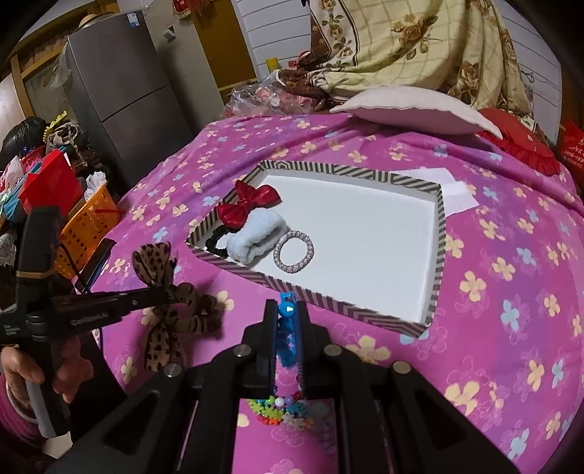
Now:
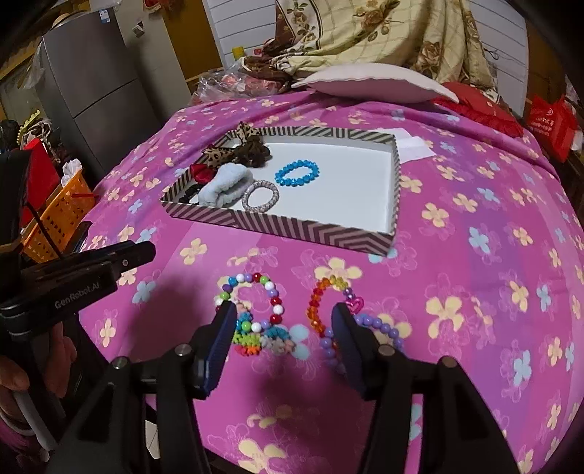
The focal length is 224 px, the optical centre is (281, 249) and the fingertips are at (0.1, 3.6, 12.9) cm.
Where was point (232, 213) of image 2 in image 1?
[263, 276]
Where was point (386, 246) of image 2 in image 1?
[419, 332]
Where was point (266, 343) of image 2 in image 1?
[288, 420]
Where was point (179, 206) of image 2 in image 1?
[206, 253]
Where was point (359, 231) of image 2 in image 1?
[396, 319]
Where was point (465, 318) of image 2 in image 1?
[478, 403]
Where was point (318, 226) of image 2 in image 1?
[353, 308]
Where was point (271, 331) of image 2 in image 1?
[293, 407]
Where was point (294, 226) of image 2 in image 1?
[327, 301]
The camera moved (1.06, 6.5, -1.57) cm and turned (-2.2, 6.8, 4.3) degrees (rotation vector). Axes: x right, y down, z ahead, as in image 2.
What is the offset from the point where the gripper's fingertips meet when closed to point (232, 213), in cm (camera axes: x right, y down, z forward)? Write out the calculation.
In image 1: (263, 276)
Lens distortion: small
Without the rotation = (263, 276) rotated by (2.2, -6.8, -4.3) degrees = (238, 270)
Parallax in y = 270 - 213 = 57 px
Pixels from centre = 270 - 249 = 21 px
Depth = (focal length * move down - pixels from centre * move ahead) / parallax = (224 * 6.5 - 21 * (-1.57)) / 57 = (1456 - (-32.97)) / 57 = 1488.97 / 57 = 26.1 cm
Right of the camera ~ -5.9 cm
Down from the camera ~ -4.3 cm
Offset = (right, down, depth) - fingertips = (-5.9, -4.3, 26.1) - (0.1, 3.6, 12.9) = (-6.0, -7.9, 13.2) cm
Would the fingertips close on that exact spot? no
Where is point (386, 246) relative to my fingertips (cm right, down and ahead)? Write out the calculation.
In image 1: (419, 332)
Lens distortion: too large to triangulate
Estimated depth ~ 20.3 cm
Right of the camera ~ 10.3 cm
Down from the camera ~ -0.3 cm
Offset = (right, down, depth) - fingertips = (10.3, -0.3, 20.3) - (0.1, 3.6, 12.9) = (10.2, -3.9, 7.4) cm
Would the fingertips close on that exact spot? no
